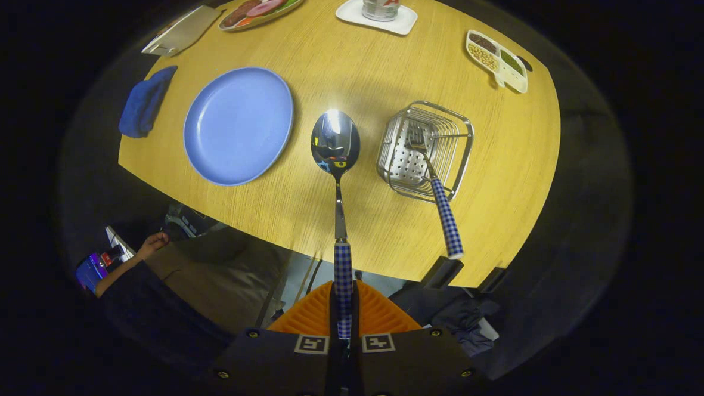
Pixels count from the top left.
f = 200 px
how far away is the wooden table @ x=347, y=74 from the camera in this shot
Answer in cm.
~23.4 centimeters

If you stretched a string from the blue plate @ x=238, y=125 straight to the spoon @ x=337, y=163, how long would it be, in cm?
~20.5 centimeters

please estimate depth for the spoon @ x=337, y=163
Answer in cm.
~16.9 centimeters

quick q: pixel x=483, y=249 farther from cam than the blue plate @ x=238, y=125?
yep

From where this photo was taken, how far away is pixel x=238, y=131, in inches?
~9.9 inches

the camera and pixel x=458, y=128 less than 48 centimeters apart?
yep

